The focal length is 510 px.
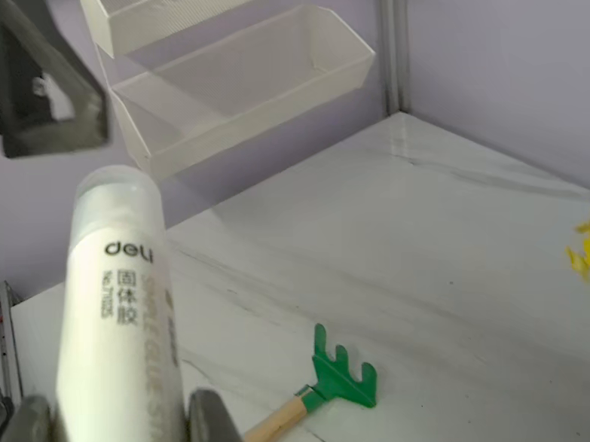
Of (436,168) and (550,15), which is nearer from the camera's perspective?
(550,15)

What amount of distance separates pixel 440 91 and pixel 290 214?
0.321 metres

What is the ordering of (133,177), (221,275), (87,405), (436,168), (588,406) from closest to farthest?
(87,405), (133,177), (588,406), (221,275), (436,168)

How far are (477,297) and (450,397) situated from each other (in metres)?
0.122

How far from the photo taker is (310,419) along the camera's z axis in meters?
0.552

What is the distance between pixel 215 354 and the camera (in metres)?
0.613

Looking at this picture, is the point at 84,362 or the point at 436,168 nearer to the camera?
the point at 84,362

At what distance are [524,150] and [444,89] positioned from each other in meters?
0.136

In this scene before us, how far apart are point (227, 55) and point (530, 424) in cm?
49.5

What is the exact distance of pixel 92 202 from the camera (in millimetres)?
126

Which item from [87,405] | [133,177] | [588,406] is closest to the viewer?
[87,405]

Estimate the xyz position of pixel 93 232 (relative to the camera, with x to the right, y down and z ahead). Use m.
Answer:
(-0.048, 0.003, 0.117)

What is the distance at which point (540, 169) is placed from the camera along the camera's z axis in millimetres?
842

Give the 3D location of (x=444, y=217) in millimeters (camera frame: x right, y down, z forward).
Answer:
(171, -10, 747)

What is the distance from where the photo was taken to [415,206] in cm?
76.7

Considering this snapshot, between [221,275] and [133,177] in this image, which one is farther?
[221,275]

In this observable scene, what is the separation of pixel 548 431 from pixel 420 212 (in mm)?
278

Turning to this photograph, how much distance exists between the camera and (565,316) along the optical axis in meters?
0.627

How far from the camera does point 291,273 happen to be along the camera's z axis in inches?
27.48

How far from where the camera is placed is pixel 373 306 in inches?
25.64

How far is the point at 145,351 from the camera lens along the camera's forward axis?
0.313ft

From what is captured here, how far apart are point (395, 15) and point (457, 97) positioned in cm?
15.1

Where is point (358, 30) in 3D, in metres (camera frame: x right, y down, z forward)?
(0.098, -0.293, 0.882)
